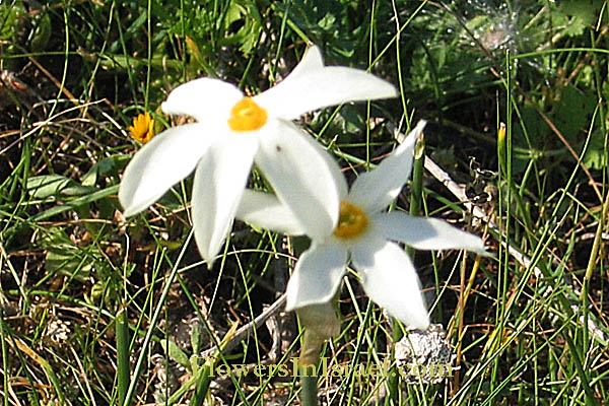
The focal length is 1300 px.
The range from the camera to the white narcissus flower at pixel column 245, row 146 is 7.1 inches.
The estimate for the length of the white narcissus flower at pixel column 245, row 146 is 1.6 inches.
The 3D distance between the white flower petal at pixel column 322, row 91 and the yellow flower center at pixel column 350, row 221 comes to 0.8 inches.
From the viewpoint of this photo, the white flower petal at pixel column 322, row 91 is 7.1 inches away.
